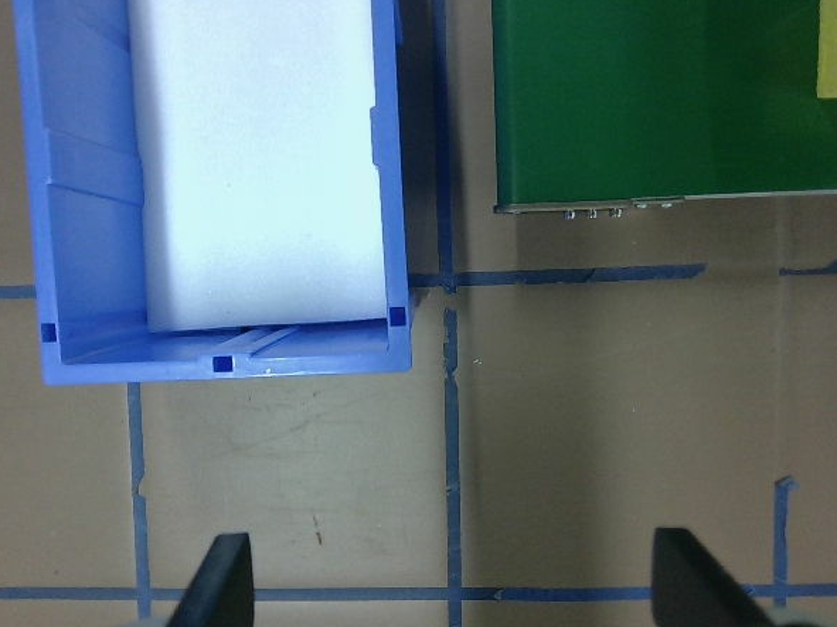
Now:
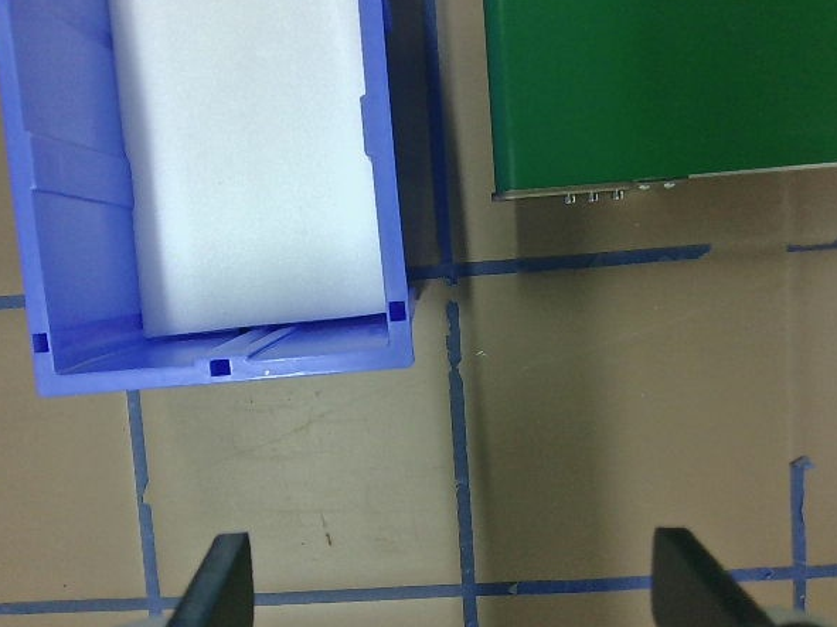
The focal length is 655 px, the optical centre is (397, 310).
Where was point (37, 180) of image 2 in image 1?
[53, 175]
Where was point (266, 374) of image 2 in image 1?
[268, 372]
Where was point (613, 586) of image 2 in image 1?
[597, 596]
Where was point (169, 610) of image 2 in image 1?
[163, 605]
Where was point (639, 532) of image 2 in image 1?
[625, 544]
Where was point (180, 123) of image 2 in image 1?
[193, 125]
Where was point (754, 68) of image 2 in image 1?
[752, 96]
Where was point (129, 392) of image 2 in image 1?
[130, 384]
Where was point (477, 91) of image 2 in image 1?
[484, 106]
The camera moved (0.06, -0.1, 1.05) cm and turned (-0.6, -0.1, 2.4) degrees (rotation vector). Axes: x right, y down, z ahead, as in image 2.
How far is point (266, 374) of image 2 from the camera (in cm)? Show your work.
In image 1: (268, 372)
Lens distortion: small
Without the rotation = (268, 372) rotated by (0.6, 0.1, -2.4) degrees = (272, 370)
Disparity in x = 272 - 266 = 6 px, too small to triangulate
Estimated depth ≈ 34.4 cm
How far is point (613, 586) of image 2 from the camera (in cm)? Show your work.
In image 1: (597, 596)
Lens distortion: small
Without the rotation = (597, 596) rotated by (0.6, 0.1, -2.4) degrees = (609, 579)
Disparity in y = 579 - 586 = -7 px, too small to triangulate
Estimated depth ≈ 48.4 cm
